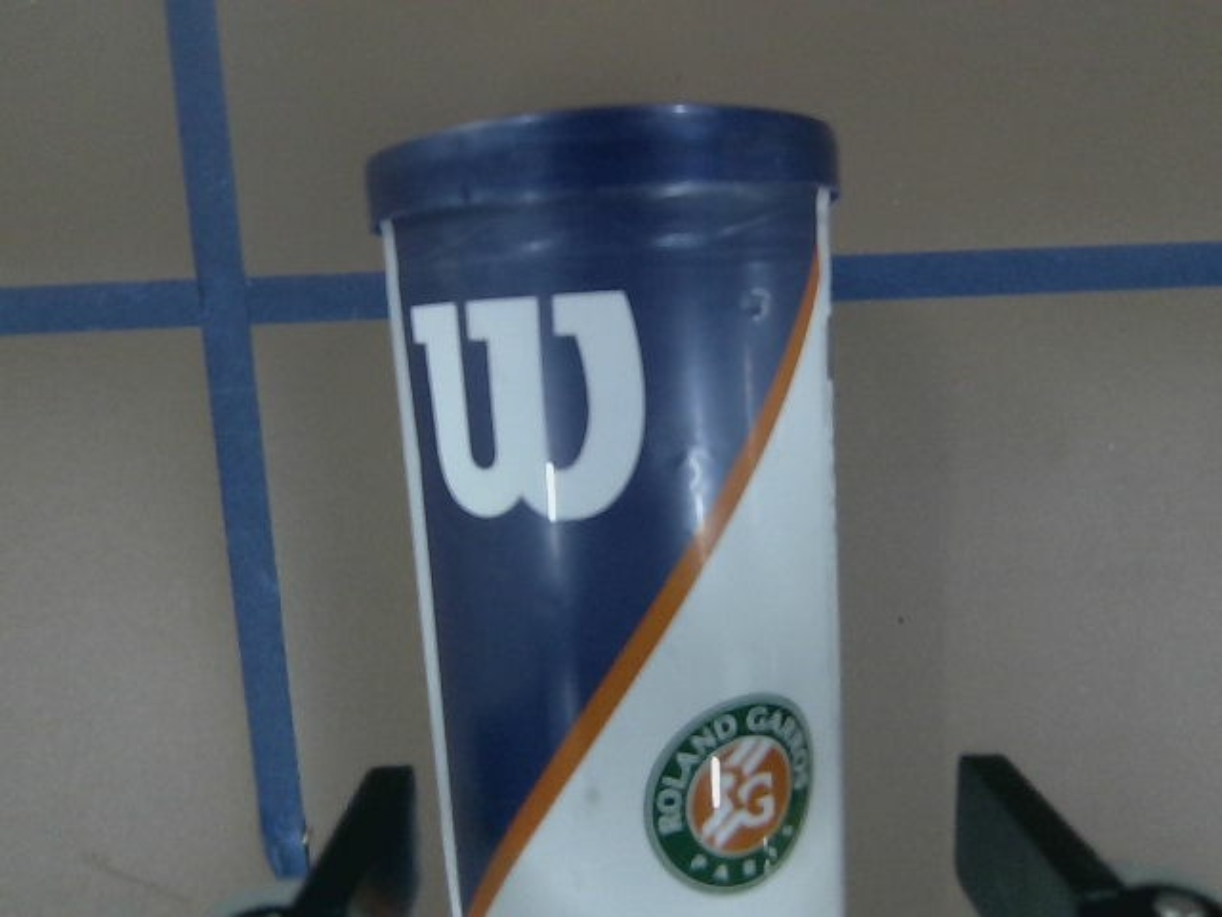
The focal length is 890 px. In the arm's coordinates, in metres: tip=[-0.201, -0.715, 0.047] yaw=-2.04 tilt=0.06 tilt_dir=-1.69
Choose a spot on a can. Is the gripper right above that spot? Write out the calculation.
Can: pixel (608, 276)
Spot straight below the gripper: (680, 780)
Error right in the picture ~ -0.013 m
Error up in the picture ~ 0.085 m
Picture right, in the arm's axes = (cos(yaw), sin(yaw)) = (cos(-2.04), sin(-2.04)) = (-0.452, -0.892)
Picture up, in the arm's axes = (-sin(yaw), cos(yaw)) = (0.892, -0.452)
Move = error right * picture right + error up * picture up = -0.013 * (-0.452, -0.892) + 0.085 * (0.892, -0.452) = (0.082, -0.027) m
Goal = tip + move = (-0.201, -0.715) + (0.082, -0.027) = (-0.119, -0.742) m
Distance to move = sqrt(0.082**2 + (-0.027)**2) = 0.086 m
Lined up (within 0.02 m)? 0.086 >= 0.02, so no
